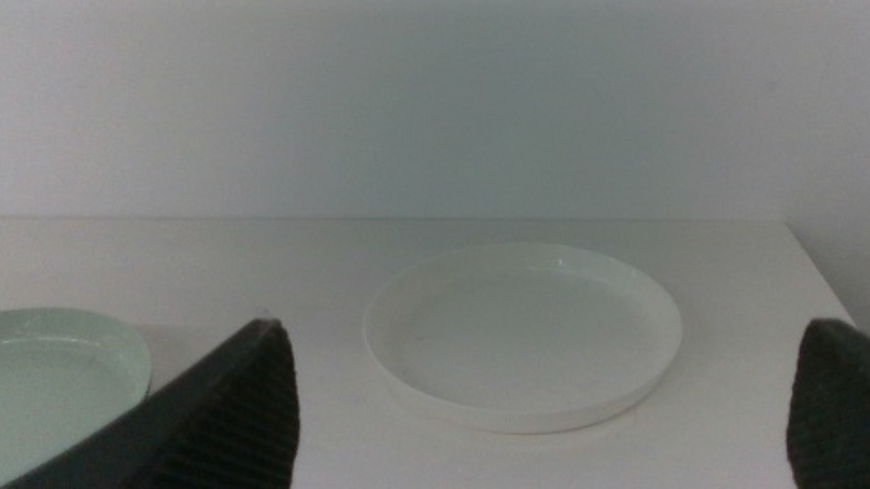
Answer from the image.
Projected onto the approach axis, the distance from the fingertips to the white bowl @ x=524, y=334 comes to 334 millimeters.
